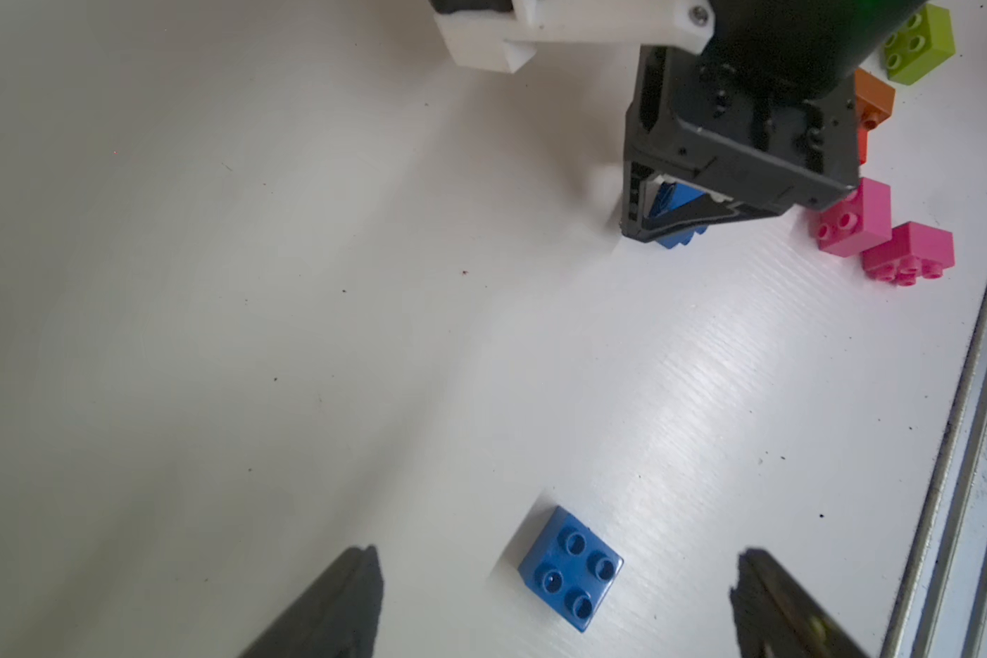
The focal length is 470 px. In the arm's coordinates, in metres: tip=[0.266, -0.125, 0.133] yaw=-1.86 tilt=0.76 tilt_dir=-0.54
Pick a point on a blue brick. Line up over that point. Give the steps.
Blue brick: pixel (571, 566)
Where the gripper would land: (495, 500)
Error right in the image ≈ 0.031 m
Error up in the image ≈ -0.024 m
Image right, in the arm's axes = (cos(yaw), sin(yaw)) = (cos(-1.86), sin(-1.86)) = (-0.285, -0.958)
Image up, in the arm's axes = (-sin(yaw), cos(yaw)) = (0.958, -0.285)
Move = error right · image right + error up · image up = 0.031 · (-0.285, -0.958) + (-0.024) · (0.958, -0.285) = (-0.032, -0.023) m
New position = tip + move = (0.266, -0.125) + (-0.032, -0.023) = (0.234, -0.148) m
Distance to move = √((-0.032)² + (-0.023)²) = 0.039 m
Already lined up (within 0.02 m)? 0.039 ≥ 0.02, so no
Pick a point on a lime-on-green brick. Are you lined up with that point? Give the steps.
Lime-on-green brick: pixel (919, 48)
Where the gripper would land: (495, 500)
Error right in the image ≈ 0.264 m
Error up in the image ≈ 0.254 m
Image right, in the arm's axes = (cos(yaw), sin(yaw)) = (cos(-1.86), sin(-1.86)) = (-0.285, -0.958)
Image up, in the arm's axes = (-sin(yaw), cos(yaw)) = (0.958, -0.285)
Move = error right · image right + error up · image up = 0.264 · (-0.285, -0.958) + 0.254 · (0.958, -0.285) = (0.168, -0.325) m
New position = tip + move = (0.266, -0.125) + (0.168, -0.325) = (0.434, -0.450) m
Distance to move = √(0.168² + (-0.325)²) = 0.366 m
Lined up (within 0.02 m)? 0.366 ≥ 0.02, so no
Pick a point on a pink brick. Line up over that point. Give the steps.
Pink brick: pixel (914, 256)
Where the gripper would land: (495, 500)
Error right in the image ≈ 0.228 m
Error up in the image ≈ 0.117 m
Image right, in the arm's axes = (cos(yaw), sin(yaw)) = (cos(-1.86), sin(-1.86)) = (-0.285, -0.958)
Image up, in the arm's axes = (-sin(yaw), cos(yaw)) = (0.958, -0.285)
Move = error right · image right + error up · image up = 0.228 · (-0.285, -0.958) + 0.117 · (0.958, -0.285) = (0.047, -0.252) m
New position = tip + move = (0.266, -0.125) + (0.047, -0.252) = (0.313, -0.377) m
Distance to move = √(0.047² + (-0.252)²) = 0.256 m
Already lined up (within 0.02 m)? 0.256 ≥ 0.02, so no
